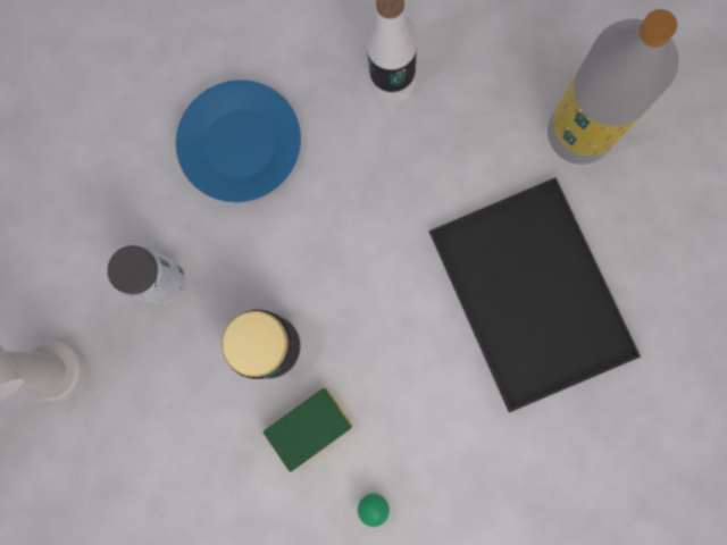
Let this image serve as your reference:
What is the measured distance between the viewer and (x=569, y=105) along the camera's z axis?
2.850ft

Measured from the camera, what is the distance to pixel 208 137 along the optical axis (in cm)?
101.7

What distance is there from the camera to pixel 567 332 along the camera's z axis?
0.959 m

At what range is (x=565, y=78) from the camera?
39.62 inches

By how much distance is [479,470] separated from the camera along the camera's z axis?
0.946 metres

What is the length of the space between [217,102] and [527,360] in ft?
1.747

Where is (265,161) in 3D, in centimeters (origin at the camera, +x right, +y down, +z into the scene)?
(-13.1, -14.8, 100.9)

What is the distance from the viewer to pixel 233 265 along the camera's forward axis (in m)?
0.996

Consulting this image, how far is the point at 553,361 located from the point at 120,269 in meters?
0.542

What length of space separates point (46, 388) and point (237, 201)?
13.27 inches

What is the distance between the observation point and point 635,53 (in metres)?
0.719

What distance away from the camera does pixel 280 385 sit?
97.3 centimetres

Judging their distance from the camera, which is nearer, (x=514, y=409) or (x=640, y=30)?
(x=640, y=30)

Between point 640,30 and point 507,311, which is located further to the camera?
point 507,311

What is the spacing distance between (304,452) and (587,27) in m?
0.671

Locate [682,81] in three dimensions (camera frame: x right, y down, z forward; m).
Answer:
(0.422, -0.253, 0.998)

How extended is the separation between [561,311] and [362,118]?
0.365 m

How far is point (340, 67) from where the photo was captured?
1.025 meters

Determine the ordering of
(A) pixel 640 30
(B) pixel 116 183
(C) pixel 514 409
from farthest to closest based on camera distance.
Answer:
1. (B) pixel 116 183
2. (C) pixel 514 409
3. (A) pixel 640 30

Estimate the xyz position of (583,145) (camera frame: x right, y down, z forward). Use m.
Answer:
(0.268, -0.154, 0.919)

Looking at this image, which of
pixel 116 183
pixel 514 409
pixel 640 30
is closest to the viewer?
pixel 640 30

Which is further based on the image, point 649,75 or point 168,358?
point 168,358

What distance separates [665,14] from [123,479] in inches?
32.23
